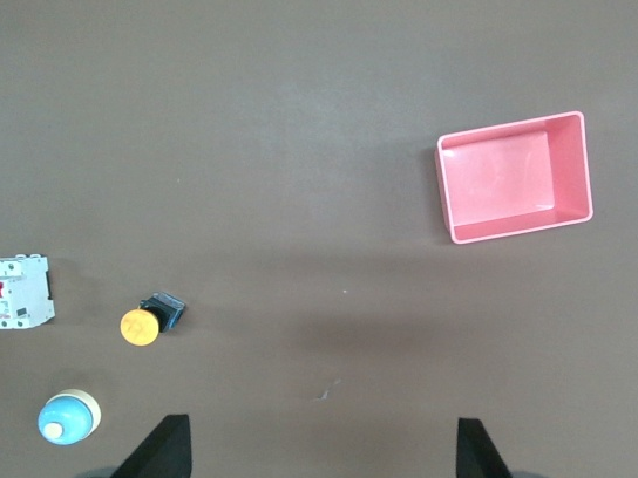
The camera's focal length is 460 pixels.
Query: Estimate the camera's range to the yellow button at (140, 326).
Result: roughly 46.8 cm
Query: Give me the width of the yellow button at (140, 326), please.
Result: roughly 3.9 cm
